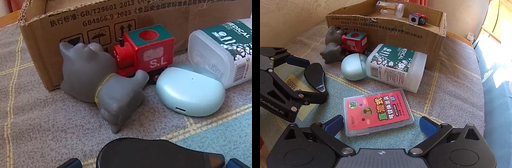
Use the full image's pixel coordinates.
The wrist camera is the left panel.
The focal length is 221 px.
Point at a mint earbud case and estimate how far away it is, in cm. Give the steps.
Location: (191, 90)
Endpoints: (157, 78), (223, 101)
Apparent size = sqrt((223 - 157)**2 + (101 - 78)**2) = 70 px
Actual size ~ 5.8 cm
Depth = focal length * actual size / apparent size = 221 * 5.8 / 70 = 18.3 cm
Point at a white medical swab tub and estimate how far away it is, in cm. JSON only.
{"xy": [239, 50], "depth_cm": 17.6}
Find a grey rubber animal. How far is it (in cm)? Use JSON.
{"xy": [98, 75], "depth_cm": 15.4}
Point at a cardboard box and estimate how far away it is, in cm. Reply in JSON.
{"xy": [127, 8], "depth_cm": 17.0}
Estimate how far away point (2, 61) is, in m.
0.231
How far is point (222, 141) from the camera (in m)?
0.165
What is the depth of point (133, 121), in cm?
17.6
